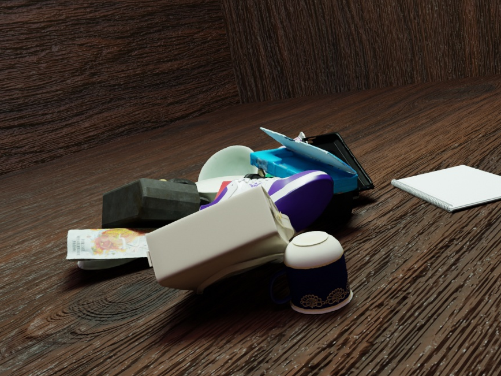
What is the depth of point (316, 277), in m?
0.666
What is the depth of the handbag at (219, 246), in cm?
78.1
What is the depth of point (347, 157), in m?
1.104
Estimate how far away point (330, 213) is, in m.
0.986
